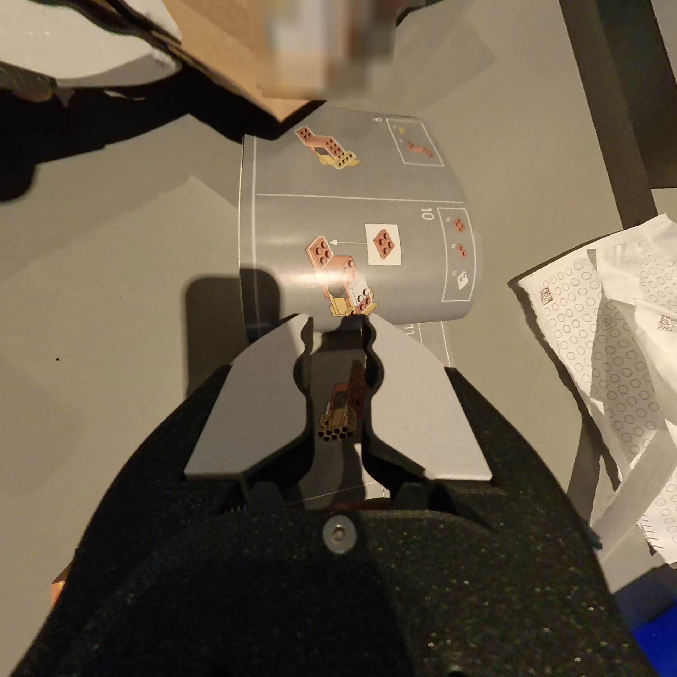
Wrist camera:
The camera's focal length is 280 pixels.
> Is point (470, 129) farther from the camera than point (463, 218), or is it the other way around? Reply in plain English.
Out of point (470, 129) and point (463, 218), the one further from the camera is point (470, 129).
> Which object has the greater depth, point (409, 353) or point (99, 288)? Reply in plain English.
Of the pair point (409, 353) and point (99, 288), the one farther out is point (99, 288).
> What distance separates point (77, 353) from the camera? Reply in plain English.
From the viewpoint of this photo, point (77, 353) is 146mm away.
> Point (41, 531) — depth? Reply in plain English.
From the viewpoint of this photo, point (41, 531) is 133mm away.
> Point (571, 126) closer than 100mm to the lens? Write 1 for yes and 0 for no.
0
